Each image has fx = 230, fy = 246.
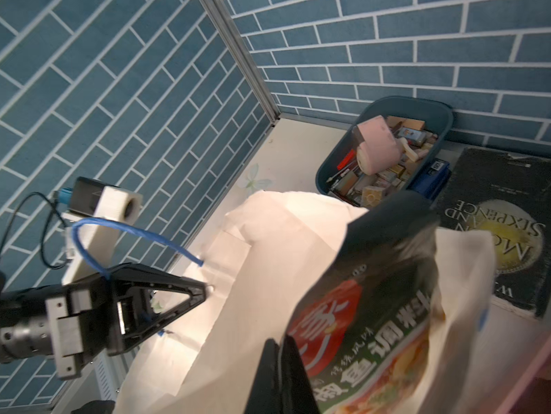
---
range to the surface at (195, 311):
23.0 centimetres
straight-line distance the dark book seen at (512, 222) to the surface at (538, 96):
17.1 centimetres
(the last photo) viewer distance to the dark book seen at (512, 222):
33.0 centimetres
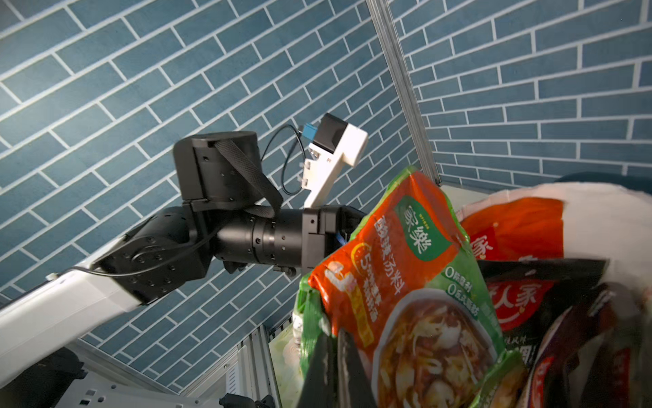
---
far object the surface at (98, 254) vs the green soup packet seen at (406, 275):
the surface at (98, 254)
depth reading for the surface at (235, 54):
49.1 centimetres
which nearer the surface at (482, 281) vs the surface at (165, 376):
the surface at (482, 281)
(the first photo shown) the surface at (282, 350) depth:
8.1 centimetres
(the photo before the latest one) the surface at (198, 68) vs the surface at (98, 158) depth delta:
8.3 centimetres
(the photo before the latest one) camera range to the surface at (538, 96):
33.9 centimetres
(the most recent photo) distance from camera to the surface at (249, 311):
65.5 centimetres
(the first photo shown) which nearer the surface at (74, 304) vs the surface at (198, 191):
the surface at (74, 304)
